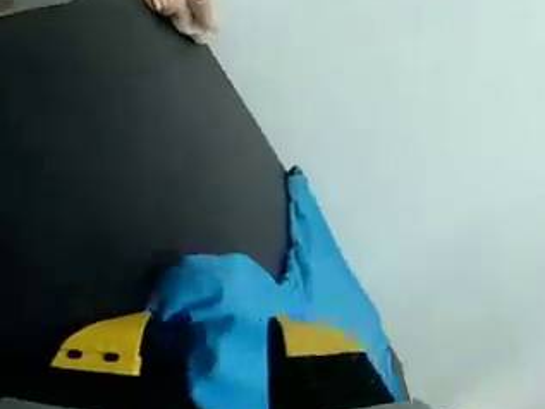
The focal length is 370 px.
[INFO] the spot at (126,365) depth (from camera) (cm): 8
[INFO] distance from camera to the spot at (348,220) (cm): 76
[INFO] the spot at (126,365)–the spot at (348,220) distance (cm): 71
[INFO] distance camera to the spot at (298,327) (cm): 11
[INFO] distance camera to the spot at (315,18) (cm): 58
[INFO] the spot at (434,6) depth estimate (cm): 57
[INFO] range the spot at (308,48) to the spot at (298,327) (cm): 59
[INFO] lens-to-spot at (492,97) distance (cm): 65
